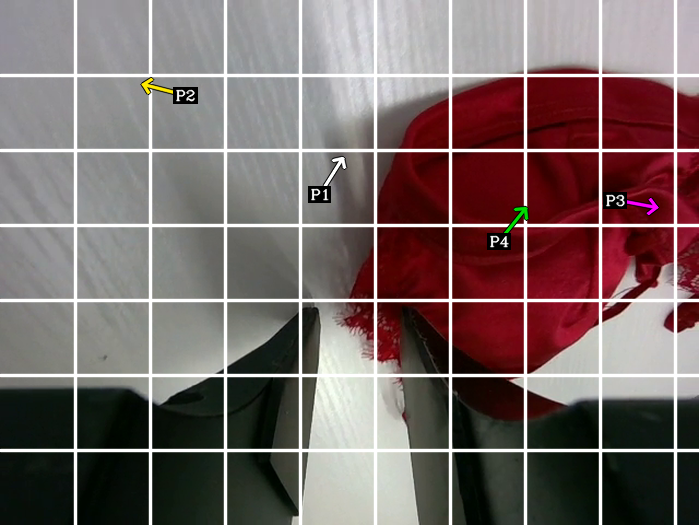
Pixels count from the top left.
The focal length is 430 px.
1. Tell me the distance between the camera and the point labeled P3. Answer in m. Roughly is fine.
0.13 meters
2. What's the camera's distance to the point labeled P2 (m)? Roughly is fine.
0.10 meters
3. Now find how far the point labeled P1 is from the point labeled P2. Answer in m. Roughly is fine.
0.05 meters
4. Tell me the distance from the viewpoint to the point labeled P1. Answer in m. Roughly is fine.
0.12 meters
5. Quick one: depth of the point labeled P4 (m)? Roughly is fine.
0.13 meters
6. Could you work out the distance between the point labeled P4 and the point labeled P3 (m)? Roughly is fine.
0.04 meters
